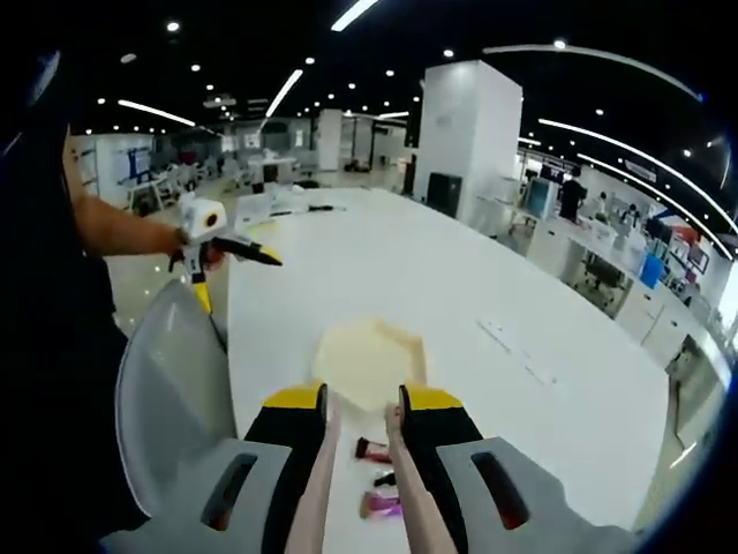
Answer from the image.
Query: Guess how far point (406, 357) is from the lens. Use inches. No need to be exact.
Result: 18 in.
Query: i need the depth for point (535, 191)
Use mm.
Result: 1926 mm.
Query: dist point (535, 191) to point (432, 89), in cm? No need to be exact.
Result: 206 cm.
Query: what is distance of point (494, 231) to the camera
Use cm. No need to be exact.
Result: 283 cm.
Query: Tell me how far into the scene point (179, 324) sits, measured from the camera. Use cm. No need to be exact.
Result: 37 cm.
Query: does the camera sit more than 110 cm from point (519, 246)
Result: Yes.
